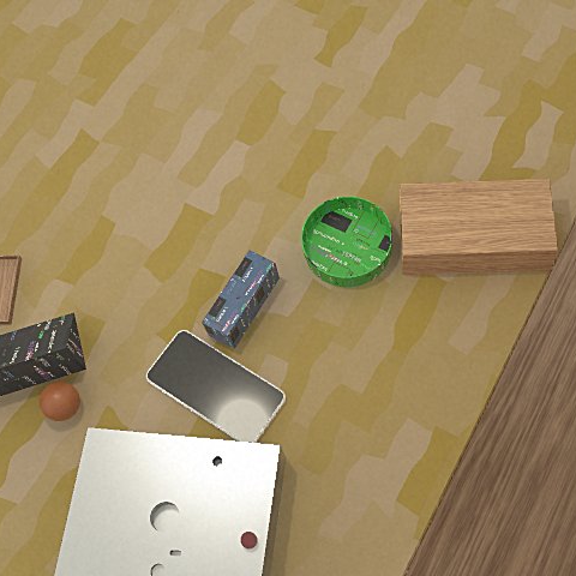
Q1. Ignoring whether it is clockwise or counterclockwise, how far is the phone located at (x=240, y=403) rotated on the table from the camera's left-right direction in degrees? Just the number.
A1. 35

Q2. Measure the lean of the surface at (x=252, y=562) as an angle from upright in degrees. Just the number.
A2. 90

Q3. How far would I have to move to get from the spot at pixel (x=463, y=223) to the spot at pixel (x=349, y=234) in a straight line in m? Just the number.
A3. 0.141

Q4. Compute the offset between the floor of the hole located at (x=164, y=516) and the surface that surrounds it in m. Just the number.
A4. 0.014

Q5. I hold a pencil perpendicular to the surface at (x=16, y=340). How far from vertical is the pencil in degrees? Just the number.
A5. 44

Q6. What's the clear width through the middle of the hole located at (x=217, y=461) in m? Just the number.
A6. 0.011

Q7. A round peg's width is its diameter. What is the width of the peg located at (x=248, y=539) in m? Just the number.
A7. 0.016

